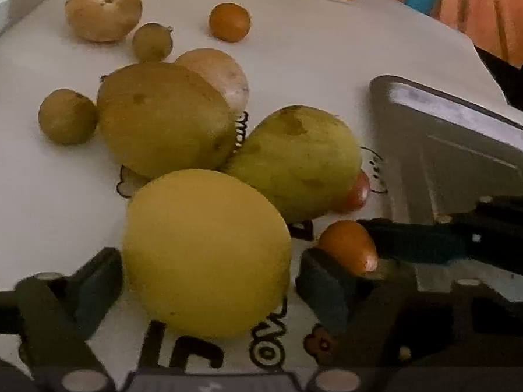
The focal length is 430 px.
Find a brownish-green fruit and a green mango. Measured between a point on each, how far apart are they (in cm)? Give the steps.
Brownish-green fruit: at (163, 119), depth ≈ 17.5 cm
Green mango: at (295, 161), depth ≈ 17.5 cm
Difference across the image ≈ 5.7 cm
Depth difference = 17.5 − 17.5 = 0.0 cm
Distance = √(difference across the image² + depth difference²) = √(5.7² + 0.0²) = 5.7 cm
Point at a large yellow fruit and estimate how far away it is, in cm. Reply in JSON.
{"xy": [207, 254], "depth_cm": 12.4}
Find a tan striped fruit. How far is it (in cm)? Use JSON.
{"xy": [101, 6], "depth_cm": 25.9}
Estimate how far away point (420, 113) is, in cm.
32.5
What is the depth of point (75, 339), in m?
0.071
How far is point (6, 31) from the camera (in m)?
0.265
